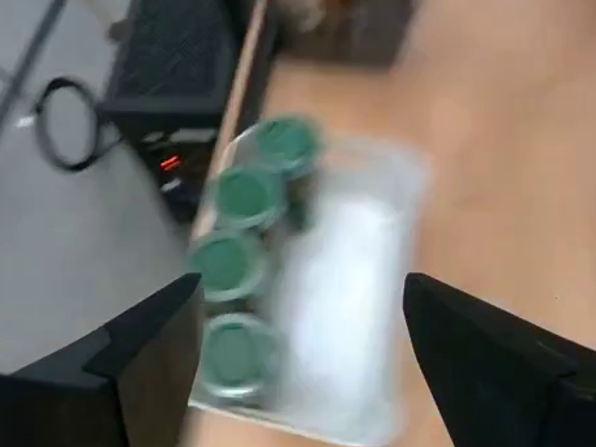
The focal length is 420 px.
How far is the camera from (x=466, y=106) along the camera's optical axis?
0.408 m

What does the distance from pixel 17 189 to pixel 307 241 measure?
1.393m

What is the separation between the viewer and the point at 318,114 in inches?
16.13

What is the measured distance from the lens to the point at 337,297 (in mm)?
337

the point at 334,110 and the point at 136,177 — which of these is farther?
the point at 136,177

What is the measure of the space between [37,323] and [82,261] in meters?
0.217

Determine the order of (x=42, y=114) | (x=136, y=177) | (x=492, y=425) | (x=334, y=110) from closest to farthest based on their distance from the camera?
(x=492, y=425), (x=334, y=110), (x=42, y=114), (x=136, y=177)

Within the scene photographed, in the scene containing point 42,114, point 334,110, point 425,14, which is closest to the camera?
point 334,110

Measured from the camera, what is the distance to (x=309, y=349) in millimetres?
321

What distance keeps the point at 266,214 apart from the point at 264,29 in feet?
0.885

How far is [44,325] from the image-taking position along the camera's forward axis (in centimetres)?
117.2

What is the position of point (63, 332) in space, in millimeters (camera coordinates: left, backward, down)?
(675, -1160, 315)

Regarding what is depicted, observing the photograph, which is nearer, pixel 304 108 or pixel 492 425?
pixel 492 425

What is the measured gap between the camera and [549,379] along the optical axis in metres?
0.061

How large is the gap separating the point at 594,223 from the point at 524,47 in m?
0.190

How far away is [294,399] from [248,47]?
1.126 ft

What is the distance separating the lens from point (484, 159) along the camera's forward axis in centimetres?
38.4

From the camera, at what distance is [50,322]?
1.173 m

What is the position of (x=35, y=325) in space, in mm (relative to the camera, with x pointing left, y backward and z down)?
(766, -1172, 297)

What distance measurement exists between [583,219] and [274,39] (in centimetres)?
32.4

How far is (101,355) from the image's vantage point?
0.204 ft

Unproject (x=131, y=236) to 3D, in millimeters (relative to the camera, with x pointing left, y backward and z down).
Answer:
(518, -1273, 40)

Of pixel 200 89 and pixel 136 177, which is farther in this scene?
pixel 136 177
